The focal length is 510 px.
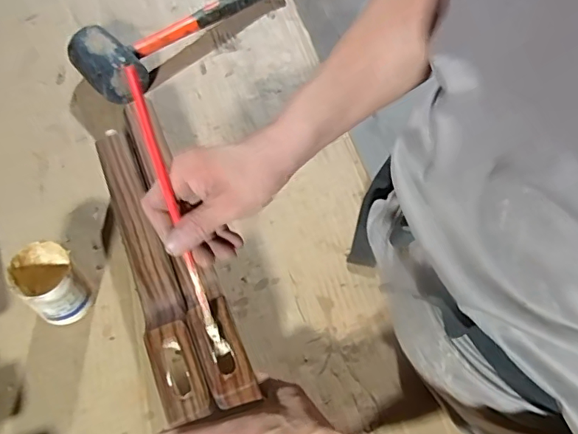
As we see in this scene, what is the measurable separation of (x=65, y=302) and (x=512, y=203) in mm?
426

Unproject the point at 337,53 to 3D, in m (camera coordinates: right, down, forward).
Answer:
(0.040, -0.136, 0.422)

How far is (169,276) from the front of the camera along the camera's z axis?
0.51 metres

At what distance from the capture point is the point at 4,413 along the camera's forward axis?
49.9cm

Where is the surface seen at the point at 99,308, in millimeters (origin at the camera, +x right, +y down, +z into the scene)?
(-209, 100, 558)

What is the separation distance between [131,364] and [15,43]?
1.930 ft

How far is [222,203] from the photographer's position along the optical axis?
0.39m

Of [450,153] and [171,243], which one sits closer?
[450,153]

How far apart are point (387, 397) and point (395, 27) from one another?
345 millimetres

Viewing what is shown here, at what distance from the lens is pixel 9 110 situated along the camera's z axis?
73.1cm

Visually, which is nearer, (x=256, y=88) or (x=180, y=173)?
(x=180, y=173)

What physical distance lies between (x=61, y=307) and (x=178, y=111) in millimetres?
327

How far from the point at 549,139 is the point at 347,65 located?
0.651ft

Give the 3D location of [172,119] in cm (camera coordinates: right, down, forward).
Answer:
(-16.3, -13.6, 71.1)

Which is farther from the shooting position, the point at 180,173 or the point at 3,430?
the point at 3,430

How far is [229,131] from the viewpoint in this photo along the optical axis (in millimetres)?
698

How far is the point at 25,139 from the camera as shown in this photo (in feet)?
2.29

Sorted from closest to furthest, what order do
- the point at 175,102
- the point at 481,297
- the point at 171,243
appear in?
1. the point at 481,297
2. the point at 171,243
3. the point at 175,102

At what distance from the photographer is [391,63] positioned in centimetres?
42.1

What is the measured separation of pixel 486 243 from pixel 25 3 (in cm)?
87.1

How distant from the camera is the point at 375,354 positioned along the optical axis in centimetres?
52.3

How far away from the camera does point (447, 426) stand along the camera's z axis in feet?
1.56

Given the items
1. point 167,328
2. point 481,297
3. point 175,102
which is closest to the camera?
point 481,297
